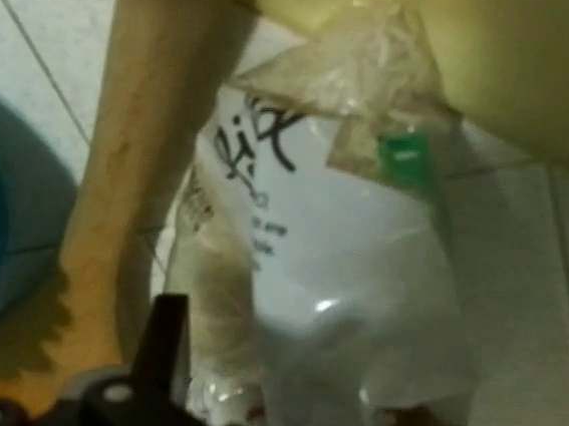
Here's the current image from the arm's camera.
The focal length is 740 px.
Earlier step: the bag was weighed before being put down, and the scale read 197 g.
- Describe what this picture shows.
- A dim, blurry view of clear and white plastic packaging with black lettering on a pale tiled floor, beside someone's bare leg, with a dark gripper at the lower left and something yellow at the top right.
- Please give distance of point (200, 252) from point (424, 375). (in inches)
- 2.3 in
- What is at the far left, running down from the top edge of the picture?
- A person's bare lower leg
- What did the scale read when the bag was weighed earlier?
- The scale read 197 g.
- Taking depth into account, what's the distance between point (205, 336) and the point seen at (147, 92) in inches?
- 2.2 in
- Point (522, 80) is how far from the camera in inches?
- 6.2 in
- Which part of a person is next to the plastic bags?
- A bare leg and foot
